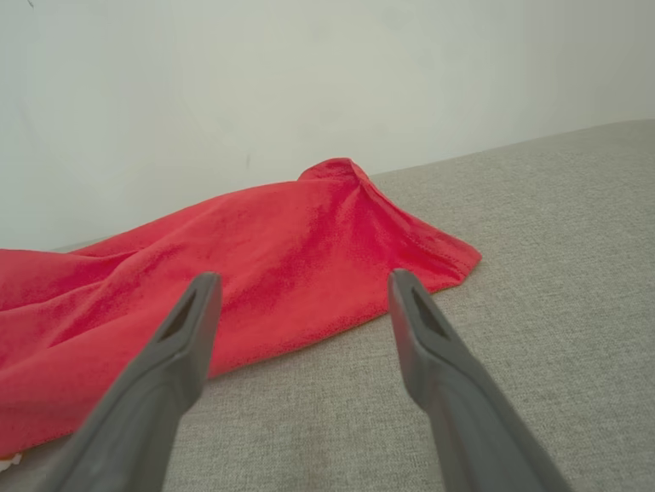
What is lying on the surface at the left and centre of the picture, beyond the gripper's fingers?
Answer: A red piece of cloth
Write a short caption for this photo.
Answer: A gripper reaches toward a crumpled red cloth on a grey fabric surface beside a pale wall.
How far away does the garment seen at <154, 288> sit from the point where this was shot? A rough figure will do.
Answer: 0.24m
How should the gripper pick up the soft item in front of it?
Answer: Pinch a raised fold and lift gently
